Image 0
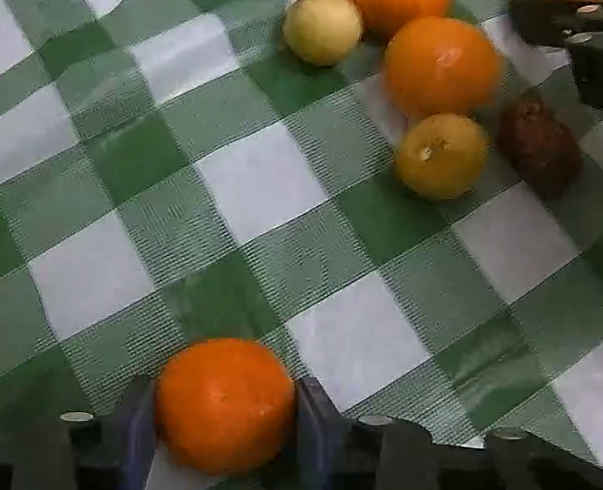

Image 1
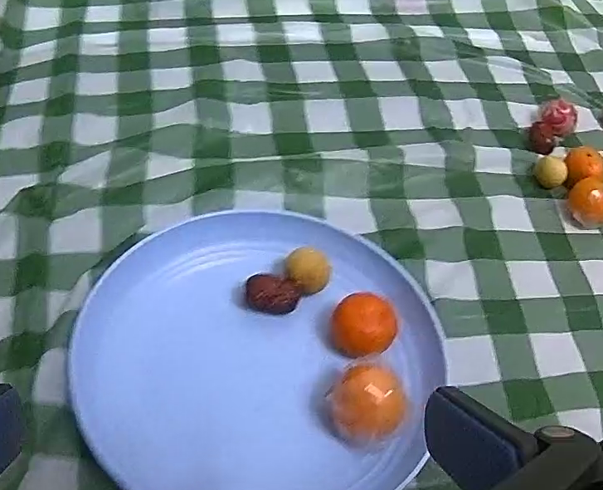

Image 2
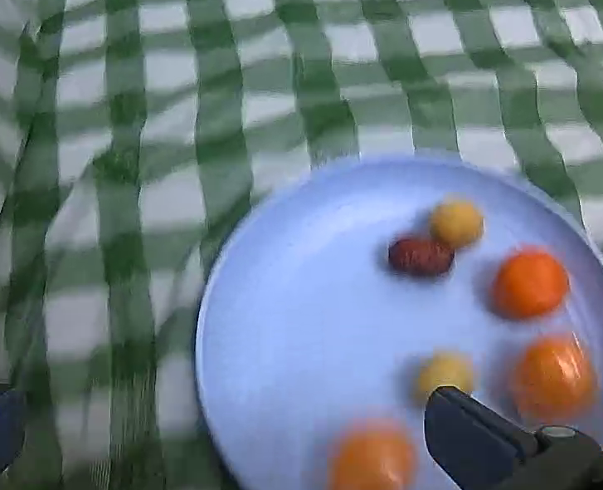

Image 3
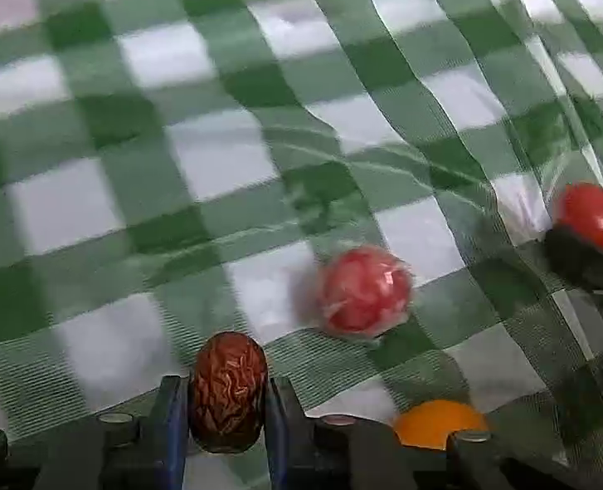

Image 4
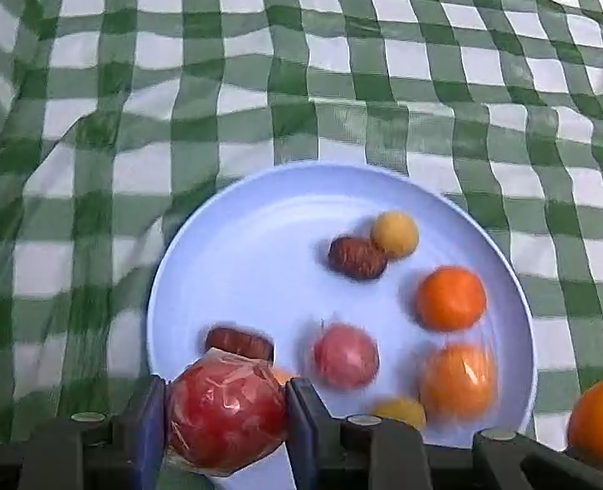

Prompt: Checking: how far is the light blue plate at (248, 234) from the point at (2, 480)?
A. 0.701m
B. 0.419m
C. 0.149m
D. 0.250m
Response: D.

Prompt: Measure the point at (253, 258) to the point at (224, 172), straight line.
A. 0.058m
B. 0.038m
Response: A.

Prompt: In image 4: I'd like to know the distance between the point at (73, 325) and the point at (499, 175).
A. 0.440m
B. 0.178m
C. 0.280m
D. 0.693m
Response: C.

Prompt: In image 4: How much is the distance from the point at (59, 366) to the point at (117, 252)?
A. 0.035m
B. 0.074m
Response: B.

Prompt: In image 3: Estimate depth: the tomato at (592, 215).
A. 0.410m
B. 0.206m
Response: B.

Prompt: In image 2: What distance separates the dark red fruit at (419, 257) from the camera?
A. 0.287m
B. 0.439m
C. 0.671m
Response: A.

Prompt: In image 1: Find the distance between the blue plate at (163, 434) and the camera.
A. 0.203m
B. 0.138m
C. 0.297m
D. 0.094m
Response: C.

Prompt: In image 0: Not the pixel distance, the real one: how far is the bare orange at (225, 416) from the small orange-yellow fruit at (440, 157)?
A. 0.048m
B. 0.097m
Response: B.

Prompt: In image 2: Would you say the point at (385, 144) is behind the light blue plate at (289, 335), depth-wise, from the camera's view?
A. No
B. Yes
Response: B.

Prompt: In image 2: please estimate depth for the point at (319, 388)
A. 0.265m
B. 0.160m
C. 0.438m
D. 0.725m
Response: A.

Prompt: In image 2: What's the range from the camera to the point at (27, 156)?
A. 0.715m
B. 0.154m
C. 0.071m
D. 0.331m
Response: D.

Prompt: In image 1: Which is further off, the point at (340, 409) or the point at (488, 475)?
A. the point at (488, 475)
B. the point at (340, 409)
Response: B.

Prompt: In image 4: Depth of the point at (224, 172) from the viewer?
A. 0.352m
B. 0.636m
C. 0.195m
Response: A.

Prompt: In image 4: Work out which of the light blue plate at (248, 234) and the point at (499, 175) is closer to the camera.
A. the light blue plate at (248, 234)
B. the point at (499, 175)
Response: A.

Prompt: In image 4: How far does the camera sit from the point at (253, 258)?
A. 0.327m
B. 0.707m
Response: A.

